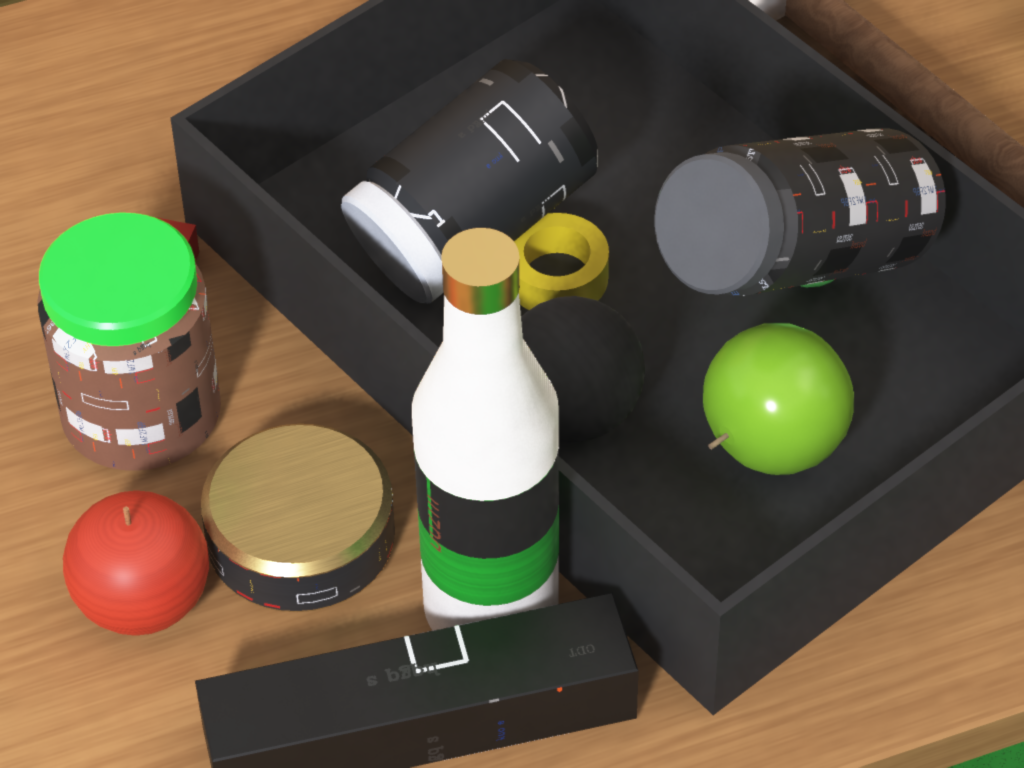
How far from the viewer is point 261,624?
4.370 feet

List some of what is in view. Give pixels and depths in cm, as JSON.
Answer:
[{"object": "bottle", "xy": [485, 447], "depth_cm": 120.8}]

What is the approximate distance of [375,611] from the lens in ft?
4.382

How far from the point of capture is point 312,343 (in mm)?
1434

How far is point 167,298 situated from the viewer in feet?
4.313

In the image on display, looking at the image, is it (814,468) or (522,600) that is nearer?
(522,600)

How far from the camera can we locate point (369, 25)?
147.8 cm

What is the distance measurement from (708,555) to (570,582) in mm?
63

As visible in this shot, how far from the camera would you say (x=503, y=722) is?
1.274 m

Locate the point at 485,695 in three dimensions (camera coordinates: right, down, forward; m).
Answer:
(-0.011, 0.130, 1.261)

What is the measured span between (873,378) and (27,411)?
0.397 meters

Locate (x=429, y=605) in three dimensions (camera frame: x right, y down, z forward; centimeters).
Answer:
(-3.6, 9.7, 131.6)

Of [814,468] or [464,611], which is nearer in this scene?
[464,611]

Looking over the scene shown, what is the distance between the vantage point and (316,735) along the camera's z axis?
1250 mm

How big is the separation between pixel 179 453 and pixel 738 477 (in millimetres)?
256

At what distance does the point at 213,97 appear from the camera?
143.3 cm

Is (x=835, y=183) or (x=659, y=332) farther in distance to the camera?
(x=659, y=332)

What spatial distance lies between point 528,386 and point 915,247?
25.4 centimetres
